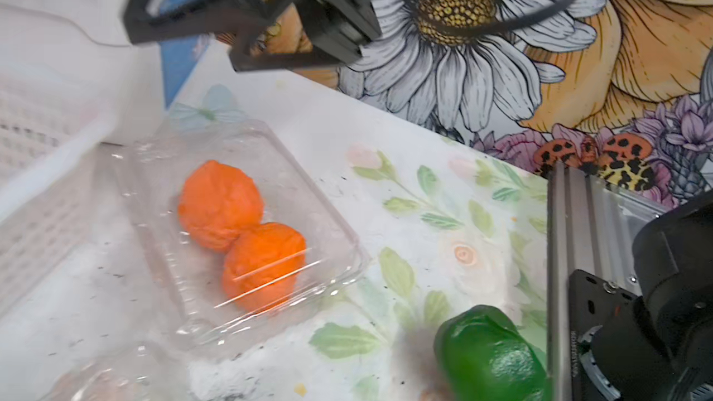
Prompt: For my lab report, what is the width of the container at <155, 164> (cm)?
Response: 16.6

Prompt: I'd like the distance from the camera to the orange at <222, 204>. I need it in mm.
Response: 280

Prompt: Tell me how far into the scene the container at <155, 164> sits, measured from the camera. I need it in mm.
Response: 349

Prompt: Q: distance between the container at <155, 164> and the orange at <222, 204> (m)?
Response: 0.118

